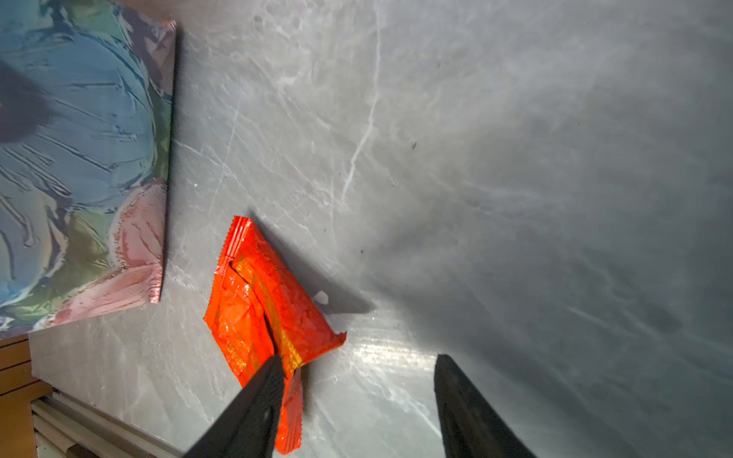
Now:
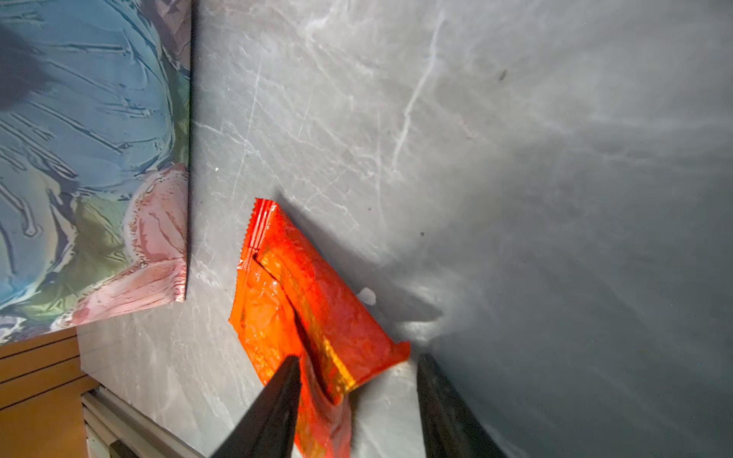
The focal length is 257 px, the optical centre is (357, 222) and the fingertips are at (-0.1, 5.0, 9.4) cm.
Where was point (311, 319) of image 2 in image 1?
[274, 314]
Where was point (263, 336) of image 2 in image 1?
[235, 331]
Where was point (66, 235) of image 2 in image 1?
[59, 245]
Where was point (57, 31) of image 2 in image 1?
[61, 74]
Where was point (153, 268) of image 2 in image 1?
[132, 272]
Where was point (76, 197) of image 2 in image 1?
[70, 212]
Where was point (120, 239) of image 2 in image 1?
[105, 247]
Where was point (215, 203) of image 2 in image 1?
[193, 215]
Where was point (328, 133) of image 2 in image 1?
[294, 168]
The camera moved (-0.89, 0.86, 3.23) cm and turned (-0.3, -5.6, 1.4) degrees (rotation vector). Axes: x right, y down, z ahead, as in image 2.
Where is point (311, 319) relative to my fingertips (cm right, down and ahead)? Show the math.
Same point in image 1: (274, 314)
Lens distortion: small
With the camera's turn undone = (274, 314) rotated by (0.3, 5.6, -1.4) degrees = (303, 312)
Disparity in x = 303 - 311 = -8 px, too small to triangulate
Depth: about 10.0 cm
Right of the camera: about -1.8 cm
Down from the camera: about 3.5 cm
Offset = (right, down, depth) - fingertips = (-1.8, 3.5, 10.0) - (-0.1, 5.0, 9.4) = (-1.7, -1.5, 0.6) cm
Between the fingers? maybe
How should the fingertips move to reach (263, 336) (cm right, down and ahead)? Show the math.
Same point in image 1: (235, 331)
Lens distortion: small
With the camera's turn undone = (235, 331) rotated by (0.3, 5.6, -1.4) degrees = (267, 328)
Disparity in y = 328 - 336 = -8 px, too small to triangulate
Depth: about 13.1 cm
Right of the camera: about -4.8 cm
Down from the camera: about 5.5 cm
Offset = (right, down, depth) - fingertips = (-4.8, 5.5, 13.1) - (-0.1, 5.0, 9.4) = (-4.7, 0.5, 3.7) cm
Between the fingers? no
